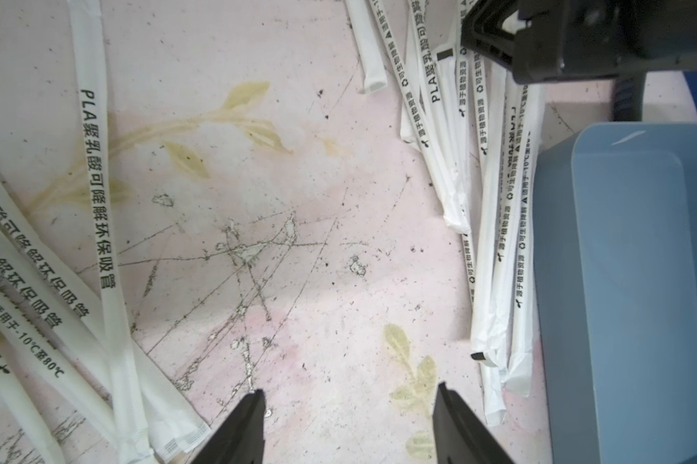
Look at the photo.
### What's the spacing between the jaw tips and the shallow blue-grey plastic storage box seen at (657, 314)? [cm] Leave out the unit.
29.0

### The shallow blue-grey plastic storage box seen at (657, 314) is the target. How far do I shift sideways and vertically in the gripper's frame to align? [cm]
right by 24.6 and down by 7.7

